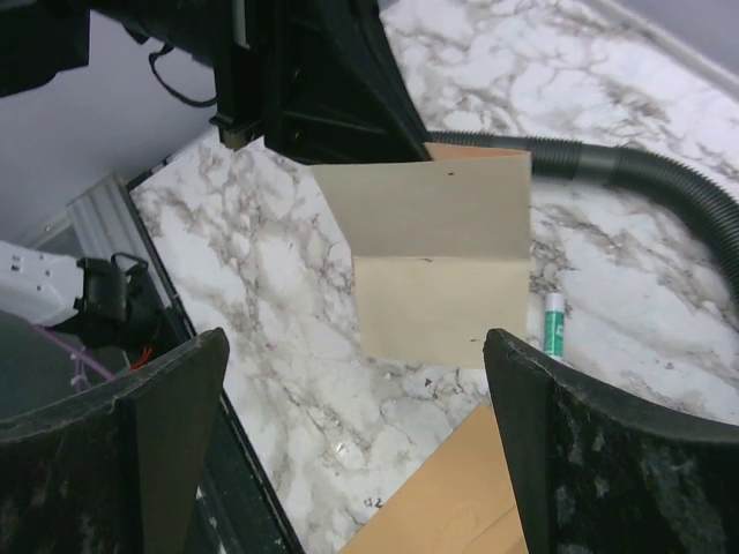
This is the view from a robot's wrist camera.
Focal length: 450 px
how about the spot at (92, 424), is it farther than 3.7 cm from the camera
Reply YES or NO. YES
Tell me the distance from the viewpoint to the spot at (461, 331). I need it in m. 0.256 m
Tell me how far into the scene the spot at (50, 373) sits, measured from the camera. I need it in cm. 62.3 cm
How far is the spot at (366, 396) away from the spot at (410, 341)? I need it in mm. 263 mm
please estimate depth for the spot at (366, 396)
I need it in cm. 51.5 cm
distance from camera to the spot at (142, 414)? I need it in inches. 3.7 in
